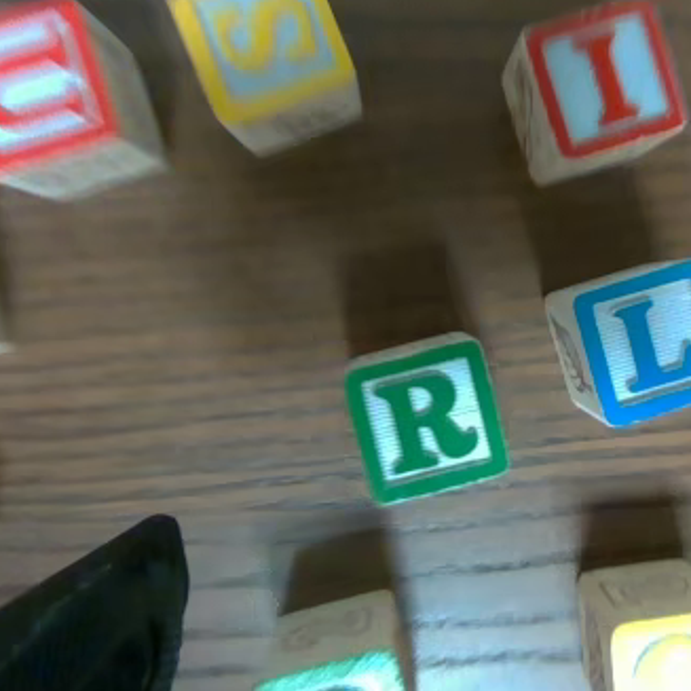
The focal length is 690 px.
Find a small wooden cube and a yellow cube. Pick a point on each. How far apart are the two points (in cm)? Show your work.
Small wooden cube: pixel (34, 68), depth ≈ 13.5 cm
Yellow cube: pixel (250, 9), depth ≈ 13.8 cm
Gap in the image plane ≈ 4.4 cm
Depth gap = 13.8 − 13.5 = 0.3 cm
Straight-line distance = √(gap in the image plane² + depth gap²) = √(4.4² + 0.3²) = 4.4 cm
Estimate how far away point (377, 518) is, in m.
0.173
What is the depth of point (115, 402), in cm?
16.7
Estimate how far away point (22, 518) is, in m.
0.166
